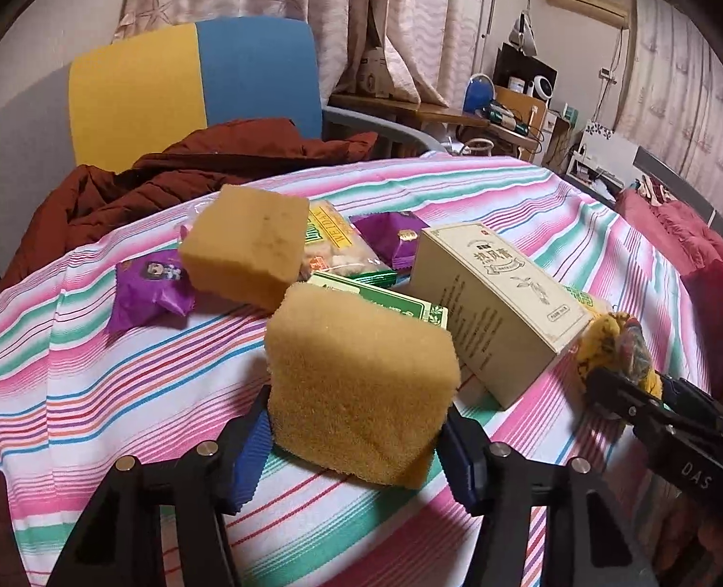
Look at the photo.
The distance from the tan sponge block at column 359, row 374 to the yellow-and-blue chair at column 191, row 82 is eighty-five centimetres.
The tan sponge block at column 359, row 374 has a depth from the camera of nine centimetres.
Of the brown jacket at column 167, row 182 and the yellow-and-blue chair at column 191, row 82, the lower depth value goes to the brown jacket.
